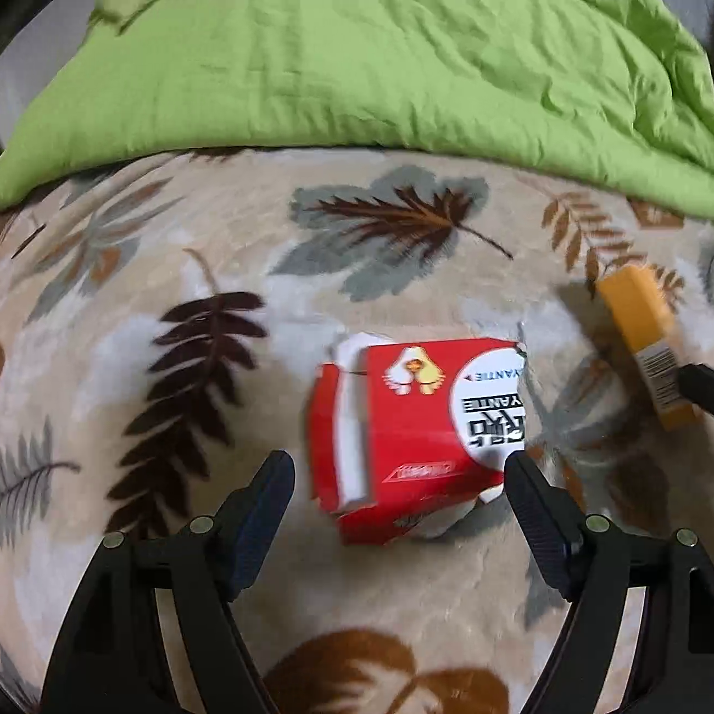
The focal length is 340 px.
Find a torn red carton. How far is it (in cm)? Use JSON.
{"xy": [416, 427], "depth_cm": 12.5}
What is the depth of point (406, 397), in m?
0.13
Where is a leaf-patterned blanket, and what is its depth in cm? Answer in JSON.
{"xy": [156, 313], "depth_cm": 14.3}
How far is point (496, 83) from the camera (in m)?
0.24
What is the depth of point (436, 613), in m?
0.12
